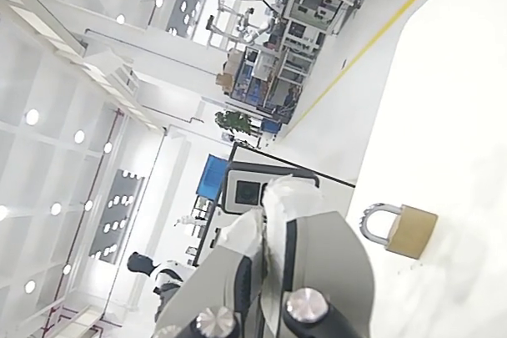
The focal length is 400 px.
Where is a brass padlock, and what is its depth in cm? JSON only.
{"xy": [413, 228], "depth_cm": 35.7}
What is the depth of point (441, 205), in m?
0.355
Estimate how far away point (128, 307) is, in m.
6.249
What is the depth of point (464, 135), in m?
0.349
